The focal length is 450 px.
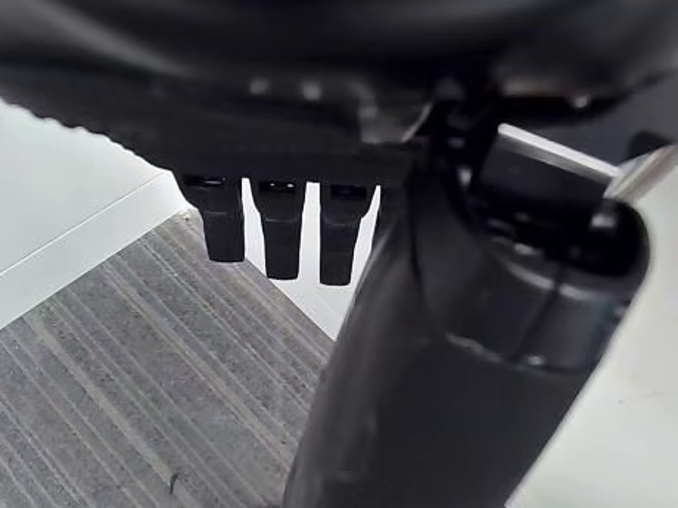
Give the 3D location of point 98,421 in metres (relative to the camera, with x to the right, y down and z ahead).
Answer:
(-0.327, 0.229, 0.598)

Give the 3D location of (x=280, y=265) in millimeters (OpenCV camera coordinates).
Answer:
(-21, 4, 155)

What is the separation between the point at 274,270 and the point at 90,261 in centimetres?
64.1

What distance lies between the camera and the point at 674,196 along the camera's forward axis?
158 mm

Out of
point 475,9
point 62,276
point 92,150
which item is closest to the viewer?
point 475,9

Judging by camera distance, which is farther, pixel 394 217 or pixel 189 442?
pixel 189 442

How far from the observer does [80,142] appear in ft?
1.777

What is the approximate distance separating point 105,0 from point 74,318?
0.726 meters

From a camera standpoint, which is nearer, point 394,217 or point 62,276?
point 394,217

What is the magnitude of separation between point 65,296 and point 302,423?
0.405 meters

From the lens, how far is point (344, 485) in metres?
0.070

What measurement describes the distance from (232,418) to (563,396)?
2.024ft

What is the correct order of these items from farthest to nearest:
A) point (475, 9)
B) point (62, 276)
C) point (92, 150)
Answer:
point (62, 276)
point (92, 150)
point (475, 9)

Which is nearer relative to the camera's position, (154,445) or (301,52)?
(301,52)

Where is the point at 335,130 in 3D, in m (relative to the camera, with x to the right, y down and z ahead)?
(-0.001, -0.017, 0.062)

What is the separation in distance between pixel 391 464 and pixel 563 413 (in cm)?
2.6

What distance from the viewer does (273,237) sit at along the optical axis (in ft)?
0.458

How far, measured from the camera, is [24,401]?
23.74 inches

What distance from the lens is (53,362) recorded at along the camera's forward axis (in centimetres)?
63.0

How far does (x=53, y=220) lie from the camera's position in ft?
1.936

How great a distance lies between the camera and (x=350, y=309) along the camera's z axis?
2.66 inches

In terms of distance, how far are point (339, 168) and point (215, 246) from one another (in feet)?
0.256

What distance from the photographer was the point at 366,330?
6.2 centimetres
